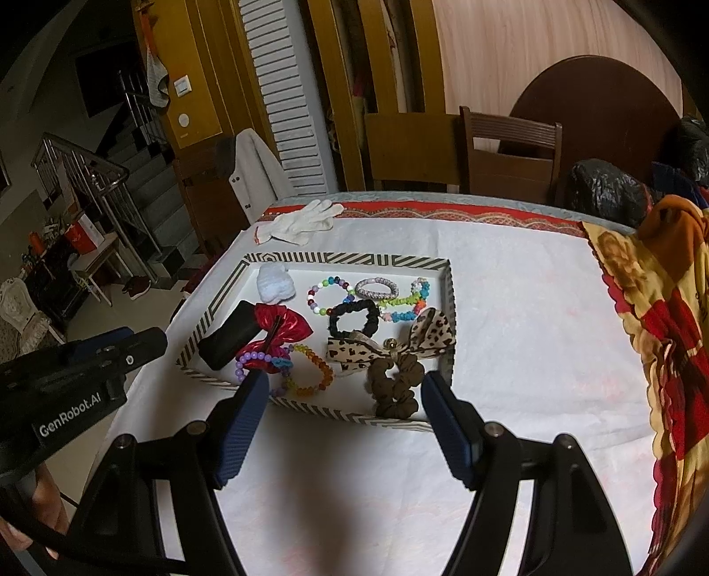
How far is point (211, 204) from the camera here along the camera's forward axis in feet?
3.37

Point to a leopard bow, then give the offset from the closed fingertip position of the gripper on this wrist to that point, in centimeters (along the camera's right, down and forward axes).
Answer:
[390, 346], offset (5.3, 1.2, 17.1)

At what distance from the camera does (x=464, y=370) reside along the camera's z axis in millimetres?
280

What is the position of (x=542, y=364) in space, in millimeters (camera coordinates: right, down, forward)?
(243, 75, 258)

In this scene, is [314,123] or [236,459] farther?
[314,123]

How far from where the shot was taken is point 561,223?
433 millimetres

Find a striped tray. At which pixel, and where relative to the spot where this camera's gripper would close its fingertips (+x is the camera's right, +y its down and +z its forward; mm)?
(346, 258), offset (5, -103, 270)

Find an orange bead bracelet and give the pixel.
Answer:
(310, 368)

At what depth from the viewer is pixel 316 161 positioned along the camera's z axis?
104.2cm

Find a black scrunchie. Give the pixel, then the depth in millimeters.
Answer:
[355, 319], 354 millimeters

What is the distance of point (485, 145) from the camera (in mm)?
817

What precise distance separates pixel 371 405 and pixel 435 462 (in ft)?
0.30

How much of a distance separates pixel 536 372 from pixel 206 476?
334mm

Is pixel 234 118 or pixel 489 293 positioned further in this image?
pixel 234 118

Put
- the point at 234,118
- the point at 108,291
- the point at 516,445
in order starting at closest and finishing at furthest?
the point at 516,445 → the point at 234,118 → the point at 108,291

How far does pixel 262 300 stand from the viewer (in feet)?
1.20

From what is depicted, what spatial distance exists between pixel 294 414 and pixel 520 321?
307mm

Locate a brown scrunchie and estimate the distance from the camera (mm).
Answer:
(395, 386), 260 mm

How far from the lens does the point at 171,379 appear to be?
1.090ft

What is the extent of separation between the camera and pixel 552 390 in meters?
0.23

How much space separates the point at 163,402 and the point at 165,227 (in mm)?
2337

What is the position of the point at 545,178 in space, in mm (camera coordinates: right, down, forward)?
(722, -443, 688)
